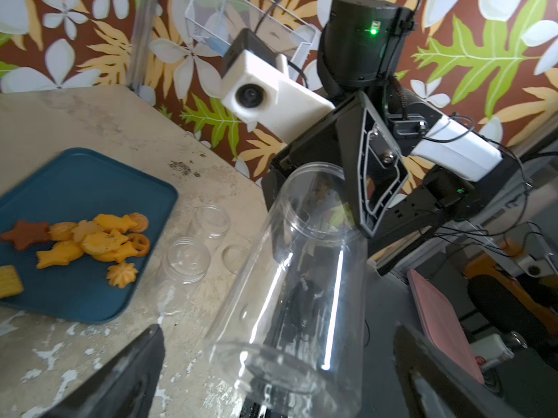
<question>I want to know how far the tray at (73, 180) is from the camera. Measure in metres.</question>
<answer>About 0.439 m</answer>
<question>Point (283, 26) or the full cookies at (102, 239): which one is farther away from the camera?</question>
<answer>Point (283, 26)</answer>
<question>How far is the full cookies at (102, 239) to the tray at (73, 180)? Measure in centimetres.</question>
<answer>About 16.5 cm</answer>
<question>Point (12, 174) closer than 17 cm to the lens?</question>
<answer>No</answer>
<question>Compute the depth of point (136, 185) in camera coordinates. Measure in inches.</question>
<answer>About 20.0 in</answer>
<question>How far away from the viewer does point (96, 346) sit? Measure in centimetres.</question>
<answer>About 31.2 cm</answer>
